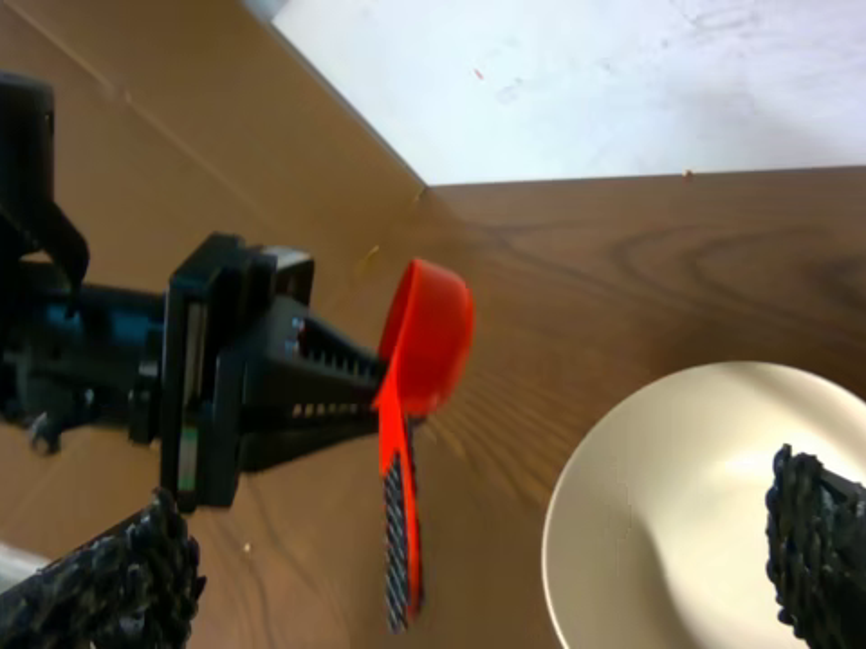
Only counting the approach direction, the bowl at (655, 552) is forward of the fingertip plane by 170 mm.
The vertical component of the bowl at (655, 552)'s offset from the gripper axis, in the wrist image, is 179 mm down.
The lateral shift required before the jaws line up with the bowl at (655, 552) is 107 mm to the right.
